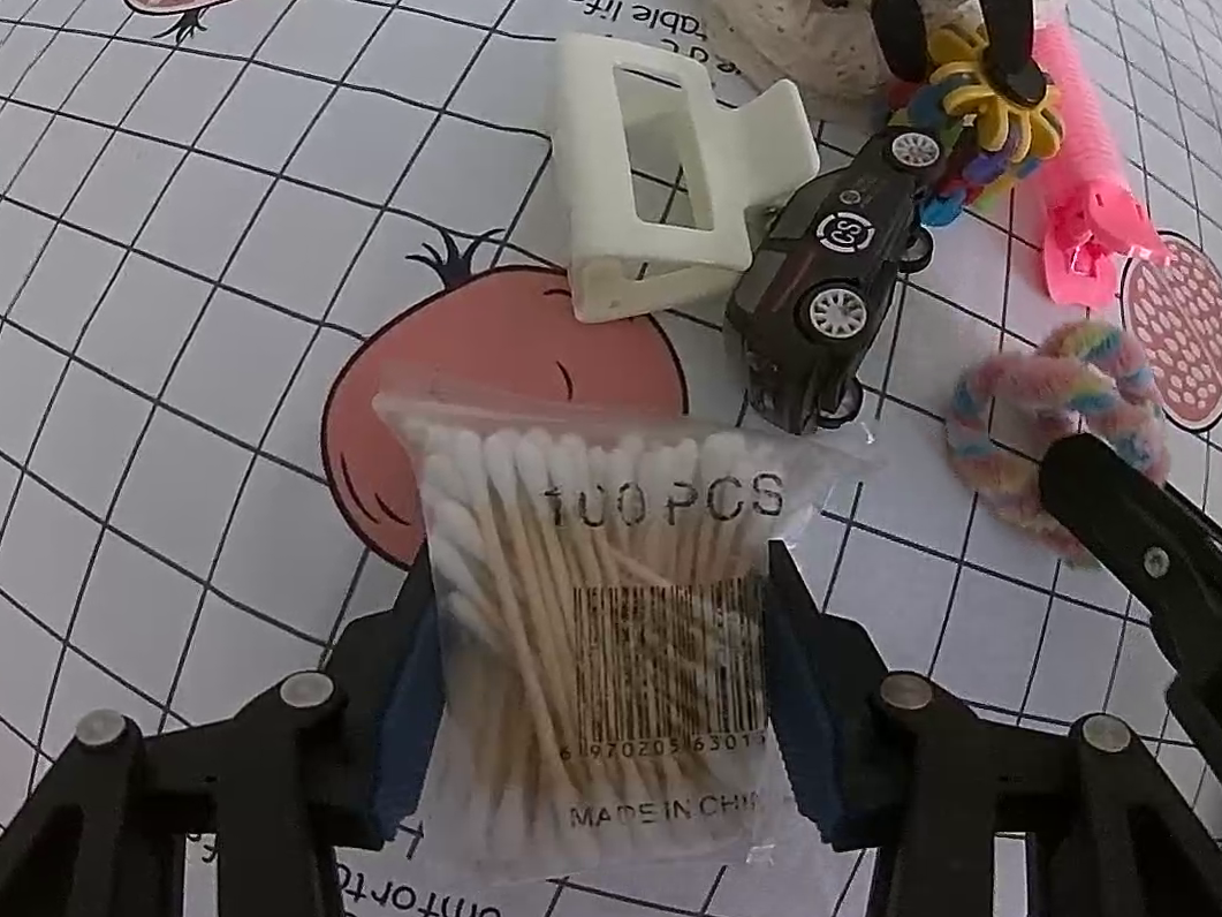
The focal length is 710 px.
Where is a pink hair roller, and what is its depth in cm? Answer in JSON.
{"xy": [1097, 221], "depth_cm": 13.2}
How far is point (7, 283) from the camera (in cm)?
13.1
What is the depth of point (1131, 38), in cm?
19.8
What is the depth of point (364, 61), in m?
0.156
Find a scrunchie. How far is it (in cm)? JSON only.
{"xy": [1091, 372], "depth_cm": 11.7}
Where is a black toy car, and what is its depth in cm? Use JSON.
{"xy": [809, 305], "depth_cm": 11.5}
